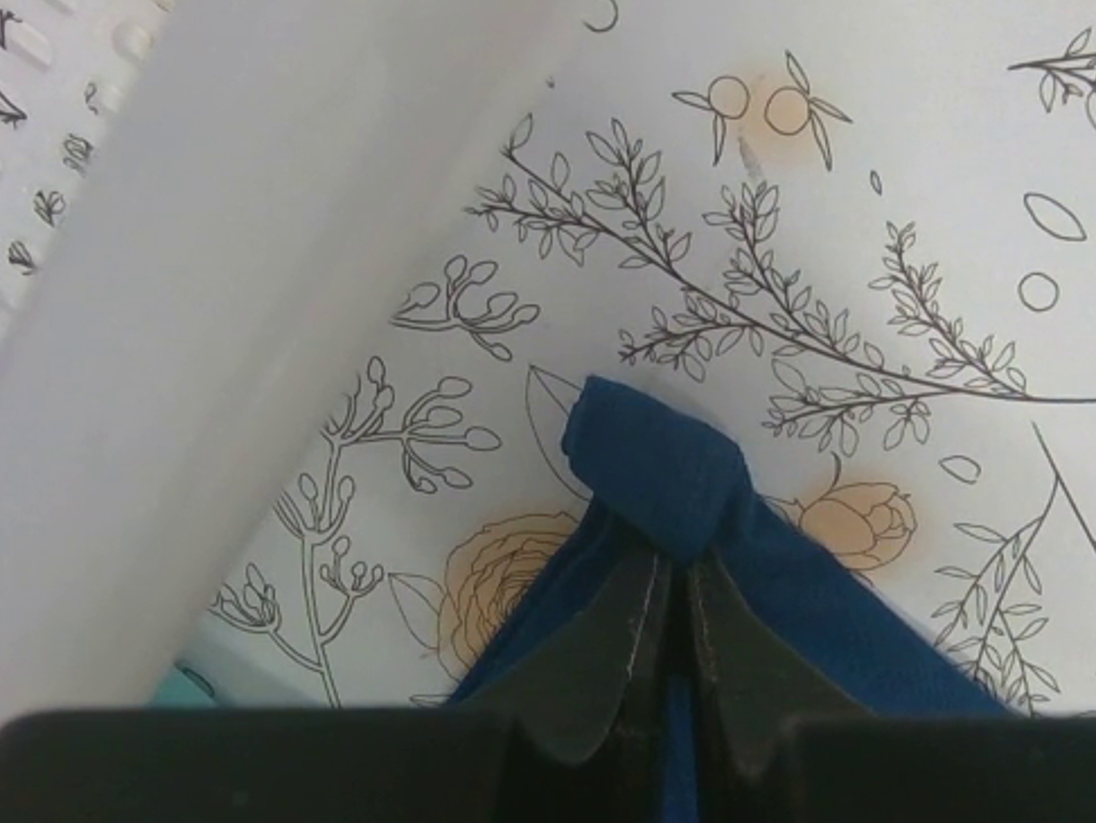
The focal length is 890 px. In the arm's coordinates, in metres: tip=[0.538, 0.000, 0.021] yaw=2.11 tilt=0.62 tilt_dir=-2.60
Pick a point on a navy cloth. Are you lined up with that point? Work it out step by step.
Navy cloth: at (666, 479)
Going straight down, the gripper lands at: (673, 557)
Gap right in the picture ≈ -0.002 m
Gap up in the picture ≈ 0.015 m
Picture right, in the arm's axes = (cos(yaw), sin(yaw)) = (cos(2.11), sin(2.11)) = (-0.513, 0.858)
Picture up, in the arm's axes = (-sin(yaw), cos(yaw)) = (-0.858, -0.513)
Move = gap right × picture right + gap up × picture up = -0.002 × (-0.513, 0.858) + 0.015 × (-0.858, -0.513) = (-0.012, -0.009) m
New position = tip + move = (0.538, 0.000) + (-0.012, -0.009) = (0.526, -0.009) m
Length of the move = √((-0.012)² + (-0.009)²) = 0.015 m
Lined up (within 0.02 m)? 0.015 < 0.02, so yes
